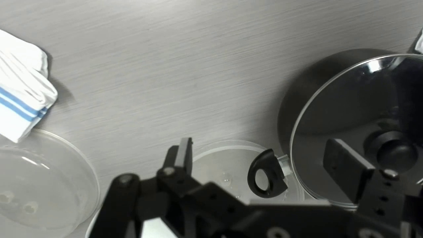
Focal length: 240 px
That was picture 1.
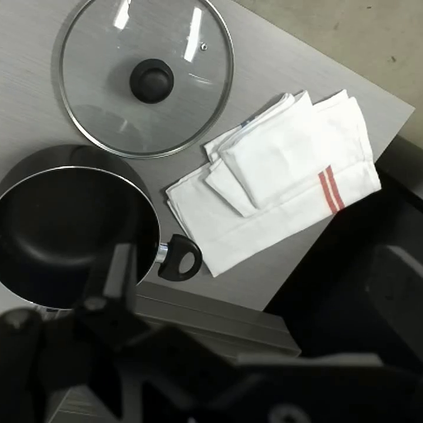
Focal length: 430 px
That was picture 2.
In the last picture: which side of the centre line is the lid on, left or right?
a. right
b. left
b.
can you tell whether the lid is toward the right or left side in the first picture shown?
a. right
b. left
a.
